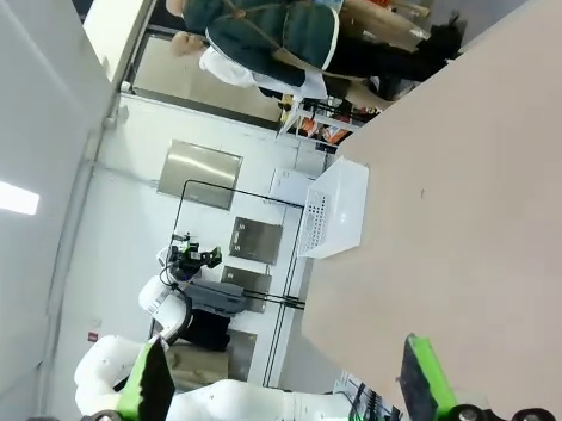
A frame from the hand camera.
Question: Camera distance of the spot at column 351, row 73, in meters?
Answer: roughly 2.193 meters

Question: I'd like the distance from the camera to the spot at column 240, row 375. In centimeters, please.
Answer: roughly 414.0 centimeters

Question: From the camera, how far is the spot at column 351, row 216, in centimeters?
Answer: roughly 97.1 centimeters

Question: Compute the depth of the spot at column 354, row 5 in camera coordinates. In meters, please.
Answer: roughly 2.241 meters

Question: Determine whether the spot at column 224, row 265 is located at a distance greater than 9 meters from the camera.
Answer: no

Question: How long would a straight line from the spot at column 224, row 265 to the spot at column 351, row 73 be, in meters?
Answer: roughly 2.557 meters

